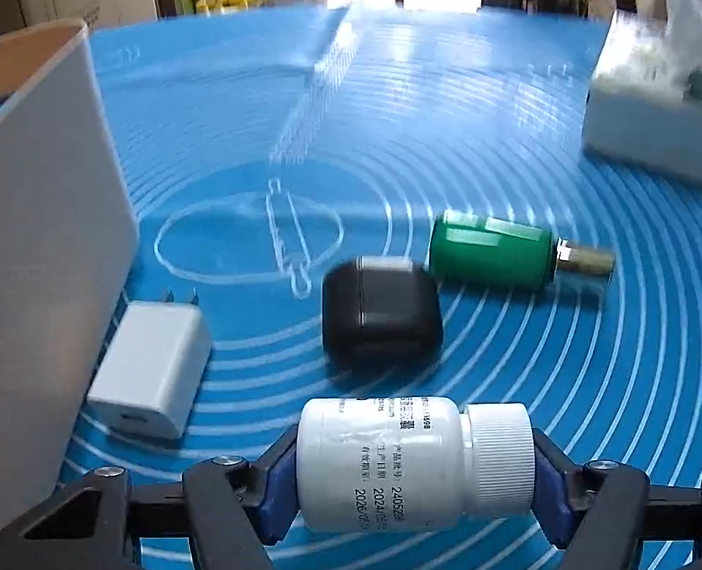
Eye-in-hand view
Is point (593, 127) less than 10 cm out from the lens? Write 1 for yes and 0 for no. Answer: 0
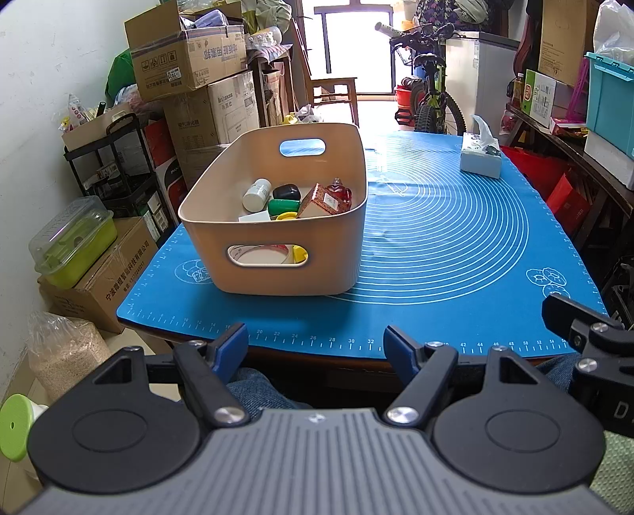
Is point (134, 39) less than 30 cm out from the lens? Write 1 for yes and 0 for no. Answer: 0
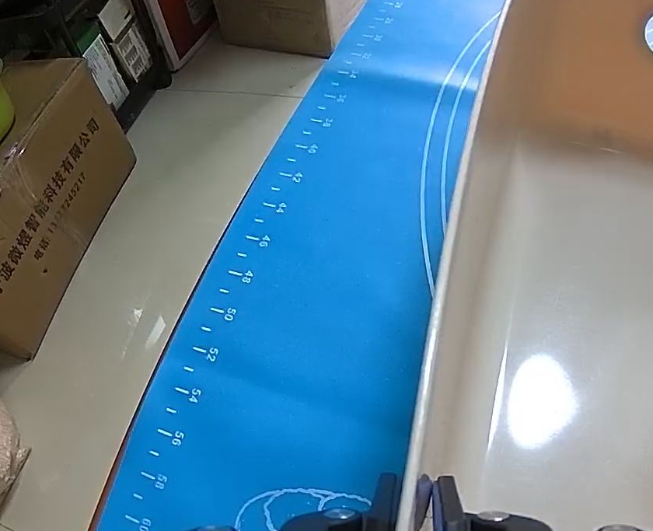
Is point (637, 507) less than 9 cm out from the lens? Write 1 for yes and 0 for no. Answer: 0
